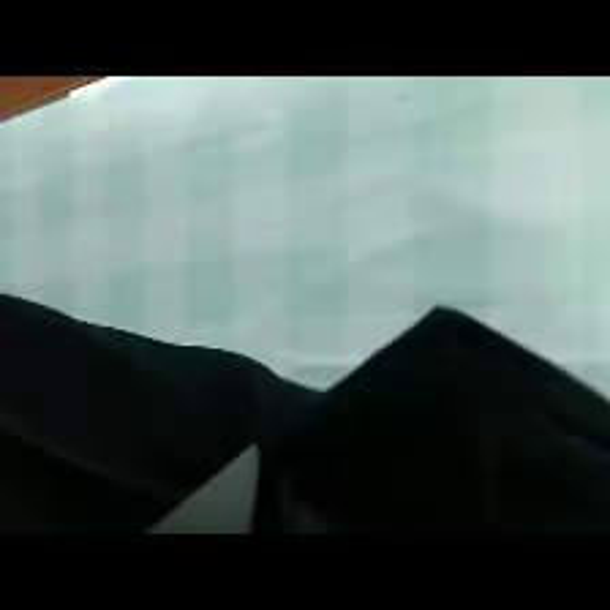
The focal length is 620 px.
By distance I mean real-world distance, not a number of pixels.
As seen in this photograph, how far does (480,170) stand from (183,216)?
0.652ft

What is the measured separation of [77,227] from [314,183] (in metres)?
0.213

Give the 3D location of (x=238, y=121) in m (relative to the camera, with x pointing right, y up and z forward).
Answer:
(-0.017, 0.139, 0.398)

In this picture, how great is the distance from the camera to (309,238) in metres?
0.370

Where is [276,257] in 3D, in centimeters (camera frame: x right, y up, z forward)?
(0.7, 5.0, 38.4)

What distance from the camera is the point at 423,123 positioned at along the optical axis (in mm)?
330

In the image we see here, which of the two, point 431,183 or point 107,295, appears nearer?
point 431,183

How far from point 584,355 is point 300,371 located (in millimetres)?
152

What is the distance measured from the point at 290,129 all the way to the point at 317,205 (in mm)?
51

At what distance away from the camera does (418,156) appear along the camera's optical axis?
0.332 metres

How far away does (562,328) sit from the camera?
0.957 ft

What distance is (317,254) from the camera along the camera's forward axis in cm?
36.7

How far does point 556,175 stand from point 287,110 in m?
0.161

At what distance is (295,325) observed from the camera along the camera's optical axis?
14.78 inches

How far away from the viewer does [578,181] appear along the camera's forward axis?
0.289 m

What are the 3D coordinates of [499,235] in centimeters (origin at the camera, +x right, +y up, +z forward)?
(11.6, 5.1, 30.9)

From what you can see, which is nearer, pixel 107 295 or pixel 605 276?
pixel 605 276

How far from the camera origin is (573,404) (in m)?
0.289

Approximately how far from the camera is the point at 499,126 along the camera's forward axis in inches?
12.14

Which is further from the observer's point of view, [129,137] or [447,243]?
[129,137]

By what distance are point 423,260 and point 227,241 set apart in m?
0.133
